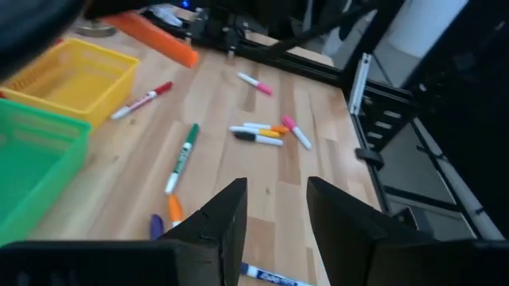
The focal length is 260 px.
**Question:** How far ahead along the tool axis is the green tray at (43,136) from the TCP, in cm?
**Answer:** Roughly 20 centimeters ahead of the tips.

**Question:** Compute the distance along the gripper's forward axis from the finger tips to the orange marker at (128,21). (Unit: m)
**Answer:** The orange marker at (128,21) is 0.09 meters ahead.

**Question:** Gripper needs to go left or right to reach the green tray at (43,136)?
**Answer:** Hmm, left.

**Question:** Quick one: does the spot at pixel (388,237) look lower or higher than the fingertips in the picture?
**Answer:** In the picture, the spot at pixel (388,237) appears lower than the fingertips.

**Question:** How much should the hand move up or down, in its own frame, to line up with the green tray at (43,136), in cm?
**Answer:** Move the gripper 4 centimeters down.

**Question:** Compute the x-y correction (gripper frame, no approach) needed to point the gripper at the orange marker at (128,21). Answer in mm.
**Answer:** You'd move 94 millimeters left and 75 millimeters up.

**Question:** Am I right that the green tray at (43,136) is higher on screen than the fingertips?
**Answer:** Yes.

